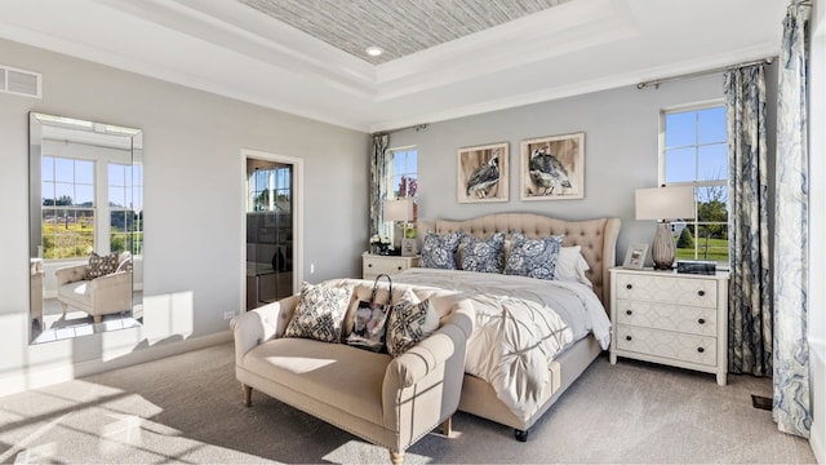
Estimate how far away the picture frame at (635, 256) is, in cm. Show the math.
Edges: (622, 266), (647, 244)
True span ≈ 29.8 cm
Span in the image = √((647 - 622)² + (266 - 244)²) = 33 px
Focal length ≈ 420 px
Distance = focal length × true span / span in the image = 420 × 29.8 / 33 = 379.3 cm
